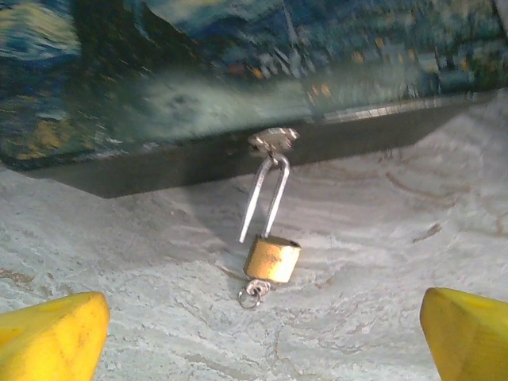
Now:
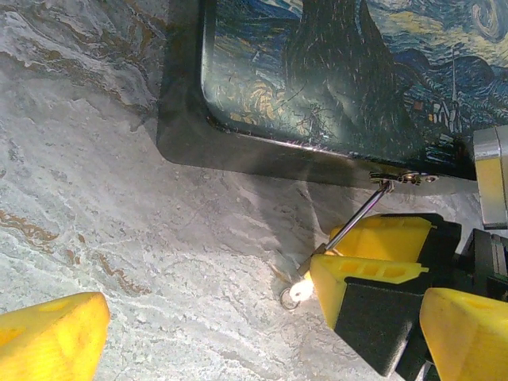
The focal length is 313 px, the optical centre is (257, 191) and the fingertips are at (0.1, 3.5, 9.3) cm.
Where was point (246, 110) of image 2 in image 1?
[32, 148]
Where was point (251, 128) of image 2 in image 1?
[38, 160]
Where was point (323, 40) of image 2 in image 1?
[103, 60]
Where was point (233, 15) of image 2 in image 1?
[13, 81]
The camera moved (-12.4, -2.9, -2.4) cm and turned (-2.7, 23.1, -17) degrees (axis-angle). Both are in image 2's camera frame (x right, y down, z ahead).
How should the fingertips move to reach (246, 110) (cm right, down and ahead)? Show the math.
Match in image 1: (32, 148)
Lens distortion: small
With the camera's turn undone = (32, 148) rotated by (2.7, -23.1, 17) degrees = (-218, -21)
Shift in x = -218 - 246 = -464 px
Pixels from centre = -218 - 257 = -475 px
Depth = (focal length * move right - pixels from centre * move ahead) / shift = (313 * (-12.4) - (-475) * (-2.4)) / (-464) = (-3881.2 - 1140) / (-464) = -5021.2 / (-464) = 10.8 cm
Right of the camera = (x - centre x) * depth / focal length = (246 - 257) * 10.8 / 313 = -0.4 cm
Down from the camera = (y - centre y) * depth / focal length = (110 - 191) * 10.8 / 313 = -2.8 cm
Offset = (right, down, depth) - fingertips = (-0.4, -2.8, 10.8) - (0.1, 3.5, 9.3) = (-0.5, -6.3, 1.5) cm
Between the fingers? no
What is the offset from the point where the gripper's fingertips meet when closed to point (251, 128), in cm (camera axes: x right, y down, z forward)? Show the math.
Match in image 1: (38, 160)
Lens distortion: small
With the camera's turn undone = (38, 160) rotated by (2.7, -23.1, 17) degrees = (-211, 1)
Shift in x = -211 - 251 = -462 px
Pixels from centre = -211 - 257 = -468 px
Depth = (focal length * move right - pixels from centre * move ahead) / shift = (313 * (-12.4) - (-468) * (-2.4)) / (-462) = (-3881.2 - 1123.2) / (-462) = -5004.4 / (-462) = 10.8 cm
Right of the camera = (x - centre x) * depth / focal length = (251 - 257) * 10.8 / 313 = -0.2 cm
Down from the camera = (y - centre y) * depth / focal length = (128 - 191) * 10.8 / 313 = -2.2 cm
Offset = (right, down, depth) - fingertips = (-0.2, -2.2, 10.8) - (0.1, 3.5, 9.3) = (-0.3, -5.7, 1.5) cm
Between the fingers? no
